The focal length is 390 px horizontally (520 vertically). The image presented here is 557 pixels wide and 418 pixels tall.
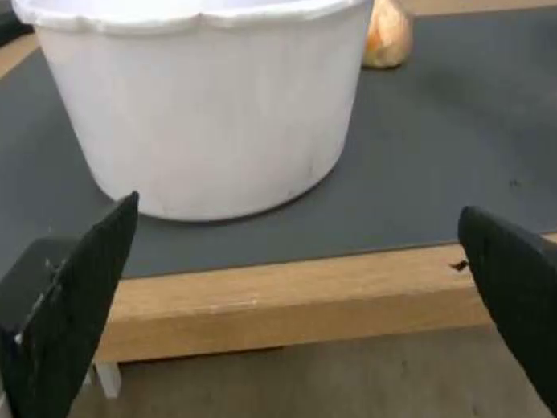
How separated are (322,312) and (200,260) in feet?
0.221

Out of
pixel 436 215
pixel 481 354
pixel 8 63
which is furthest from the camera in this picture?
pixel 481 354

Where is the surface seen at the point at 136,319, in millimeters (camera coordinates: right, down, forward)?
(-70, 41, 190)

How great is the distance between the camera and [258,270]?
205mm

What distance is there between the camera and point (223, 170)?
20.7 cm

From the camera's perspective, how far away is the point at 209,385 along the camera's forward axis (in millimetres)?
1084

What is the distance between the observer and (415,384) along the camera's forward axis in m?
1.053

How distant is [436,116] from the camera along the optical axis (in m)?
0.320

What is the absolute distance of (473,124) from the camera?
1.004 feet

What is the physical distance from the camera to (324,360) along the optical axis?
1115 millimetres

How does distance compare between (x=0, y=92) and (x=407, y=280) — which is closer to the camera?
(x=407, y=280)

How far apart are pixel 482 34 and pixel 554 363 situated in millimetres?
466

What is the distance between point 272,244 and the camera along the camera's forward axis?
0.709 feet

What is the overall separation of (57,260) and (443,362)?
117.4cm

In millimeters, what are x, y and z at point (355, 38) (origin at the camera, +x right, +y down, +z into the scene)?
(42, -70, 216)

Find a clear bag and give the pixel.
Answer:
(387, 36)

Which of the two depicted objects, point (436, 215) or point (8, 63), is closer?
point (436, 215)

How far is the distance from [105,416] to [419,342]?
896 millimetres
